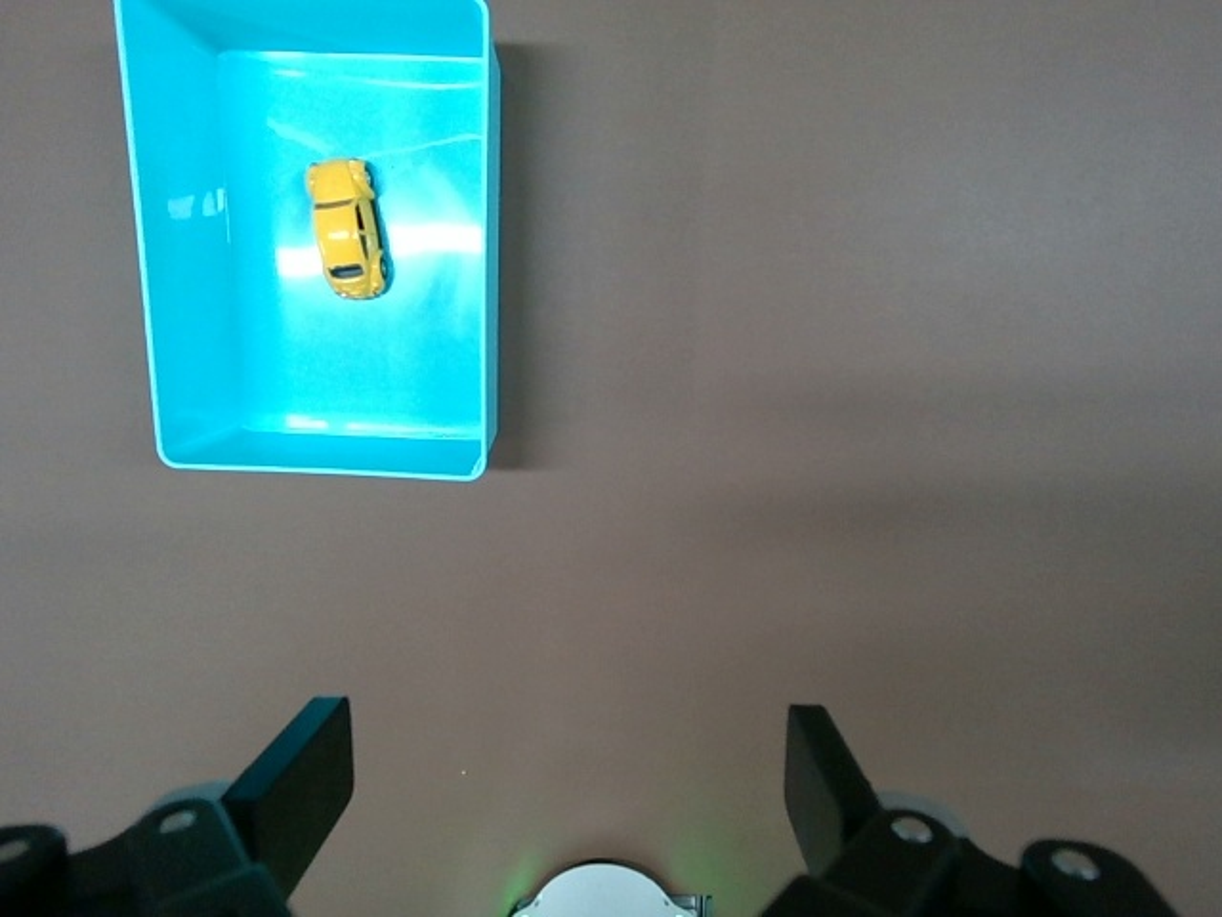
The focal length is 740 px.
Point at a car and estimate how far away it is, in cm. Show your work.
Location: (340, 182)
Edge pixels: (335, 159), (360, 298)
Span in the image = sqrt((360 - 335)**2 + (298 - 159)**2) = 141 px
Actual span ~ 10.5 cm
Distance from the camera = focal length * actual span / span in the image = 740 * 10.5 / 141 = 55.1 cm
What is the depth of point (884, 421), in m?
0.619
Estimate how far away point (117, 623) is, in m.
0.670
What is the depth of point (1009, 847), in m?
0.703
